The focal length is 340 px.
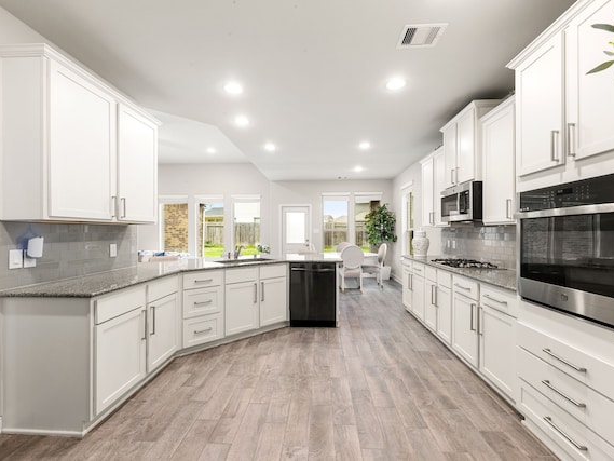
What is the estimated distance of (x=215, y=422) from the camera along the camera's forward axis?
2.16 meters

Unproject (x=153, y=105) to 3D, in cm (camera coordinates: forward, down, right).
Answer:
(372, -137, -168)

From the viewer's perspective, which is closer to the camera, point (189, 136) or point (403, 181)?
point (189, 136)

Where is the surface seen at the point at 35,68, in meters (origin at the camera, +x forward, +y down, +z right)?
(2.03, -0.96, -1.62)

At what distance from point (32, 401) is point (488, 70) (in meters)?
4.11

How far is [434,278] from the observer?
3771 mm

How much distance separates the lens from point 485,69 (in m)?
2.90

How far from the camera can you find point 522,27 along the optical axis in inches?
90.9

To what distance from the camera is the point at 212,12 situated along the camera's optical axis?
2151mm

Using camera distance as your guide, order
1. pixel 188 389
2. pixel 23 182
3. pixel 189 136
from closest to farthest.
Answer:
pixel 23 182 < pixel 188 389 < pixel 189 136

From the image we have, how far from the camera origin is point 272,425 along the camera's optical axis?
212cm

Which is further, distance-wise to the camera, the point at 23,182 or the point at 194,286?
the point at 194,286

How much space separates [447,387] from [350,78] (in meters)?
2.72

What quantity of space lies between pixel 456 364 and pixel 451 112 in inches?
108

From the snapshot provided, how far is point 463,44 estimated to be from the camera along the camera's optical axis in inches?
98.9

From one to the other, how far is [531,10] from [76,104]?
9.83ft

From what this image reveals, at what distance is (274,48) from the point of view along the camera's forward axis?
2560 millimetres

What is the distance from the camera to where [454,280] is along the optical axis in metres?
3.19

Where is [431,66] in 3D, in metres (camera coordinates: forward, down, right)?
(2.84, -1.37, 1.04)

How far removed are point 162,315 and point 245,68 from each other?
2.22 meters

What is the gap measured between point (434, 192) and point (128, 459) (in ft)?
13.9

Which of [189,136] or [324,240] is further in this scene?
[324,240]

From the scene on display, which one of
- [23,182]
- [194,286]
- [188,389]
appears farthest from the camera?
[194,286]
